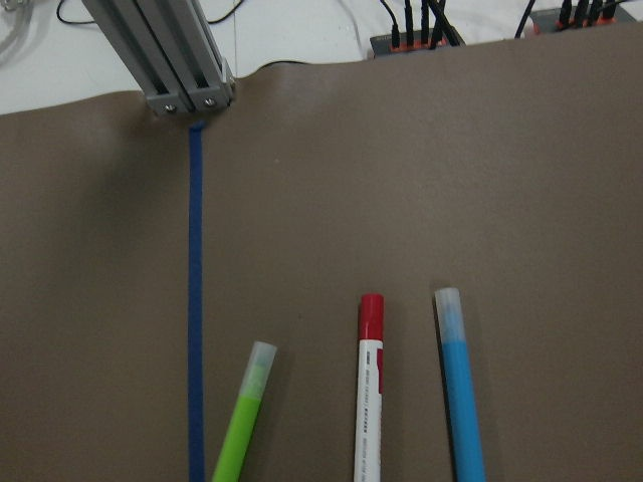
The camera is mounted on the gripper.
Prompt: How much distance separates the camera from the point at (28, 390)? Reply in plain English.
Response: 31.8 cm, roughly.

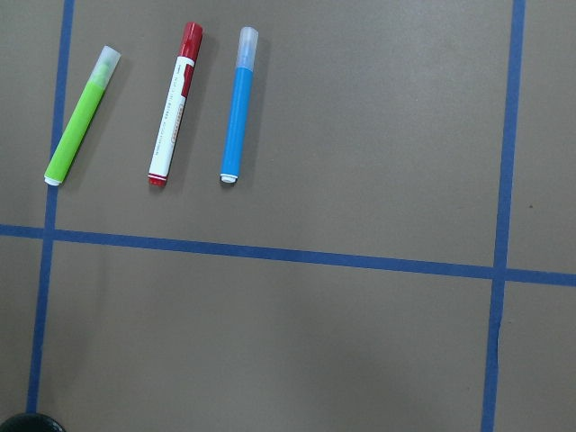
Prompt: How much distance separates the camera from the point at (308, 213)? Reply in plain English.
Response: 35.6 cm, roughly.

